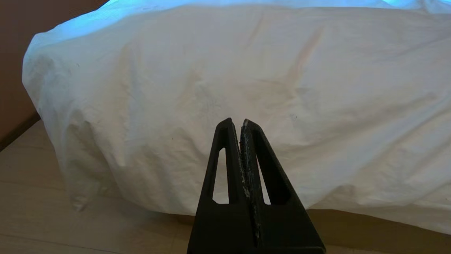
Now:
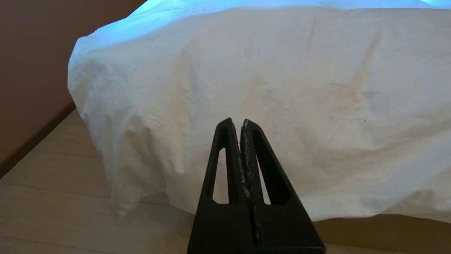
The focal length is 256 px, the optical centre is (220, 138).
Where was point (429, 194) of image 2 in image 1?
[352, 189]
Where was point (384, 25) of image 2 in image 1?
[327, 24]
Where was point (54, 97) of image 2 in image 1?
hidden
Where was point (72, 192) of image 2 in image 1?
[45, 186]
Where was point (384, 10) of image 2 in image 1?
[335, 9]
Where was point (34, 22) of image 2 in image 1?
[12, 18]
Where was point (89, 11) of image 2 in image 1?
[73, 8]
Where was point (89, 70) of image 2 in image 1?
[40, 65]
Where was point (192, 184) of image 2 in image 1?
[135, 177]
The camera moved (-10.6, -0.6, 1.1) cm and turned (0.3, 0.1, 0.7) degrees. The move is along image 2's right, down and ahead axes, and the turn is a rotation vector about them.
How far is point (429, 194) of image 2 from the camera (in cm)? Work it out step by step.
Same point in image 1: (352, 189)
Lens distortion: small
Corrected for the turn = (352, 189) rotated by (-0.3, -0.1, -0.7) degrees = (352, 189)
Shift in x = 352 - 429 = -77 px
Pixels from centre = 352 - 220 = 132 px
Depth = (focal length * move right - pixels from centre * move ahead) / shift = (256 * (-10.6) - 132 * 1.1) / (-77) = (-2713.6 - 145.2) / (-77) = -2858.8 / (-77) = 37.1 cm
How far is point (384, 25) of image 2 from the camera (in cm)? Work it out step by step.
Same point in image 1: (327, 24)
Lens distortion: small
Corrected for the turn = (327, 24) rotated by (-0.3, -0.1, -0.7) degrees = (325, 24)
Shift in x = 325 - 384 = -59 px
Pixels from centre = 325 - 220 = 105 px
Depth = (focal length * move right - pixels from centre * move ahead) / shift = (256 * (-10.6) - 105 * 1.1) / (-59) = (-2713.6 - 115.5) / (-59) = -2829.1 / (-59) = 48.0 cm
